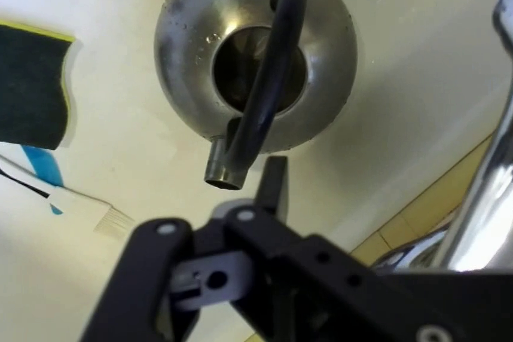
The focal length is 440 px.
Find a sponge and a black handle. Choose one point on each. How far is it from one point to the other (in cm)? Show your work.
Sponge: at (20, 51), depth ≈ 40.8 cm
Black handle: at (248, 127), depth ≈ 25.9 cm
Offset in the image plane ≈ 24.7 cm
Depth offset = 40.8 − 25.9 = 14.9 cm
Distance = √(offset in the image plane² + depth offset²) = √(24.7² + 14.9²) = 28.8 cm
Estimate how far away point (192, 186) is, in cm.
50.6
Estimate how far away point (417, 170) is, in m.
0.383
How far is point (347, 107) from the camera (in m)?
0.496
